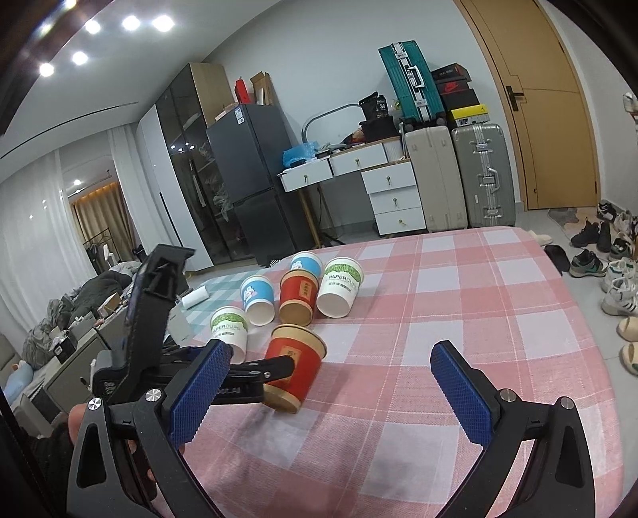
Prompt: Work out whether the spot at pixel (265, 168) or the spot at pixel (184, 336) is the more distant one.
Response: spot at pixel (265, 168)

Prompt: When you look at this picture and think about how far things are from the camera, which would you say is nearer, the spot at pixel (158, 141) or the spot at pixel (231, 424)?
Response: spot at pixel (231, 424)

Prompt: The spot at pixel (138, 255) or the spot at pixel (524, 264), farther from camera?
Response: spot at pixel (138, 255)

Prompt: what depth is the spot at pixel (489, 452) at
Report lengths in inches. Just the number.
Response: 1.7

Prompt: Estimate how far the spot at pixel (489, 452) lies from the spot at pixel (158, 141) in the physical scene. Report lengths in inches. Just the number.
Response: 130.6

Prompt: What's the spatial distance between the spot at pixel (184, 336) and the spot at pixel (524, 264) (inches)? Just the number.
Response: 33.5

